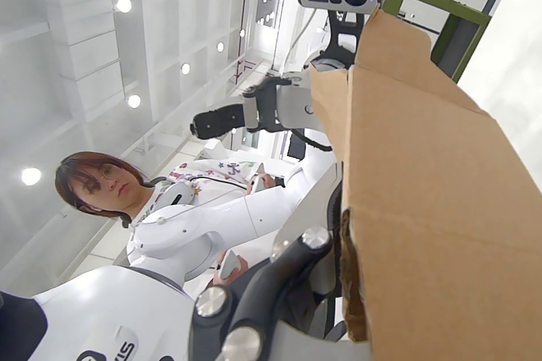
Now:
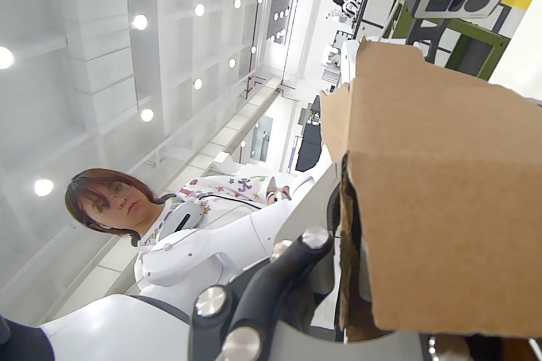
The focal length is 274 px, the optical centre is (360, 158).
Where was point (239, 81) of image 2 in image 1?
[228, 66]
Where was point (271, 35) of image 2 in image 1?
[260, 18]
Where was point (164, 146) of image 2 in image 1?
[153, 132]
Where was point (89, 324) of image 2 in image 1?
[81, 293]
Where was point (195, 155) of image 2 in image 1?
[185, 142]
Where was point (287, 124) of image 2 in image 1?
hidden
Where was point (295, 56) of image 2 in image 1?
[285, 39]
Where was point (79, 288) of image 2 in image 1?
[72, 276]
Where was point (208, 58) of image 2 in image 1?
[195, 41]
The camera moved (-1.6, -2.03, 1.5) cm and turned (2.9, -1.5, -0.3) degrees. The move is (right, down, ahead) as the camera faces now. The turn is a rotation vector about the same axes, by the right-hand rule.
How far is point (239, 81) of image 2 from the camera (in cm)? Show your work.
In image 1: (228, 66)
Lens distortion: small
Corrected for the turn = (228, 66) rotated by (-2.9, 1.5, 0.3) degrees = (239, 82)
Parallax in y = 82 - 81 = 1 px, too small to triangulate
Depth by eye ≈ 663.3 cm
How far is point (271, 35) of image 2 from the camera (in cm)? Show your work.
In image 1: (260, 18)
Lens distortion: small
Corrected for the turn = (260, 18) rotated by (-2.9, 1.5, 0.3) degrees = (271, 36)
Parallax in y = 36 - 35 = 1 px, too small to triangulate
Depth by eye ≈ 651.4 cm
